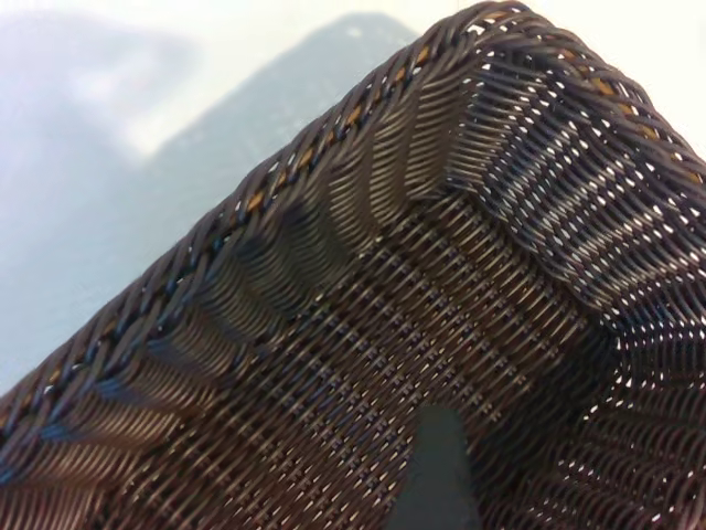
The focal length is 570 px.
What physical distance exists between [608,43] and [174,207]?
22.4cm

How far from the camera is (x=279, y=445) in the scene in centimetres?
23.0

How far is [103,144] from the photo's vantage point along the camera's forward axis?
0.244 metres

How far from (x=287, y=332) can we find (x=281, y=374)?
0.056 feet

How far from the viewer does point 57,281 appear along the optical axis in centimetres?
23.4

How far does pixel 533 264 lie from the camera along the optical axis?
9.99 inches

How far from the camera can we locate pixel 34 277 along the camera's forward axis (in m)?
0.232

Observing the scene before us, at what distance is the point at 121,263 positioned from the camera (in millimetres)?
238

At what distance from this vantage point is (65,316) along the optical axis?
23.1cm

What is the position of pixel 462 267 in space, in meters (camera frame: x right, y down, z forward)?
(0.045, 0.008, 0.248)

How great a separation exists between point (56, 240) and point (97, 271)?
0.82 inches

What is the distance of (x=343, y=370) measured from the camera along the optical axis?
0.236m

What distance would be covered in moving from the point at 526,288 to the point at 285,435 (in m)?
0.121

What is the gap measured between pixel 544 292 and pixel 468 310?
36 mm

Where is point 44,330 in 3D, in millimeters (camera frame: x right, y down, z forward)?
(-126, 32, 229)

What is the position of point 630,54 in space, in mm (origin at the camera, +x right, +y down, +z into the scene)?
(135, -98, 288)

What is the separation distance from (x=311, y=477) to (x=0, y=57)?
21.3cm

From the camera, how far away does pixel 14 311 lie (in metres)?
0.228
